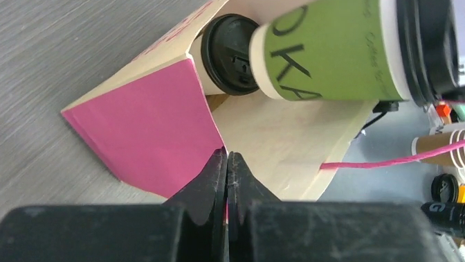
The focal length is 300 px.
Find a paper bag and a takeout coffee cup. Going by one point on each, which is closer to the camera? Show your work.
Paper bag: at (144, 120), depth ≈ 19.7 cm
Takeout coffee cup: at (362, 46), depth ≈ 15.8 cm
Comparison: 15.8 < 19.7
Answer: takeout coffee cup
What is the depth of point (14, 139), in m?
0.32
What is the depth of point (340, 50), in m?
0.17
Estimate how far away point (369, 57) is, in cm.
15.7
